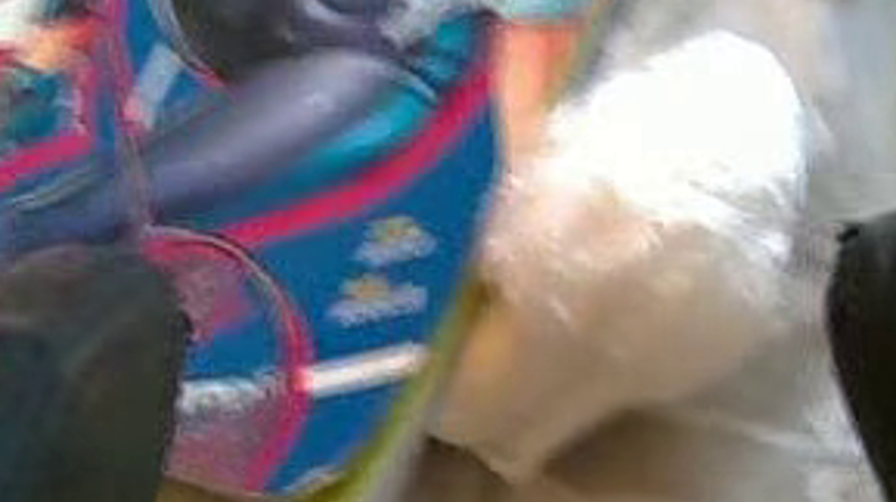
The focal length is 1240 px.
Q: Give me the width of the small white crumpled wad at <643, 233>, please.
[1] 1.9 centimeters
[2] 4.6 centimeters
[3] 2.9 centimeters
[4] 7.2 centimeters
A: 2
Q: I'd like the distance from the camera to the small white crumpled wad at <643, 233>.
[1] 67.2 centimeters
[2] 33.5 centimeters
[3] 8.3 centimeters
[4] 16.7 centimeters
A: 4
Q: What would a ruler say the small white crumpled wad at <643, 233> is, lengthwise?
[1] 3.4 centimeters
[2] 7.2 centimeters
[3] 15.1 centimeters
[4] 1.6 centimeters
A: 2
